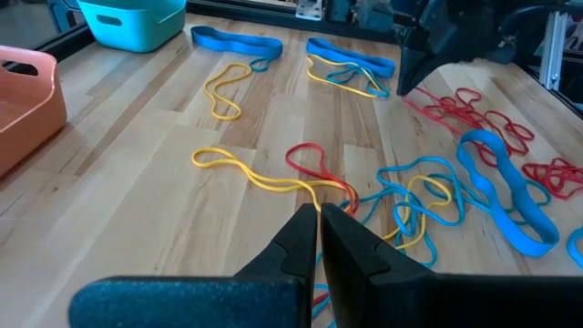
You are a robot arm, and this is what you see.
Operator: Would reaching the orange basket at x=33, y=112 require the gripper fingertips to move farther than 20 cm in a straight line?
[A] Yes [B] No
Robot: [A] Yes
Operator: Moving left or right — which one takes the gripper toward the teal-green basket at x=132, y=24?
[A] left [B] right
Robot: [A] left
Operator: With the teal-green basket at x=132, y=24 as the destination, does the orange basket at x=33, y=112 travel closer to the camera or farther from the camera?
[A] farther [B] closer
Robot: [A] farther
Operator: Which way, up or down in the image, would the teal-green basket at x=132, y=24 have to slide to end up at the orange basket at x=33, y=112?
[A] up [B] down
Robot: [B] down
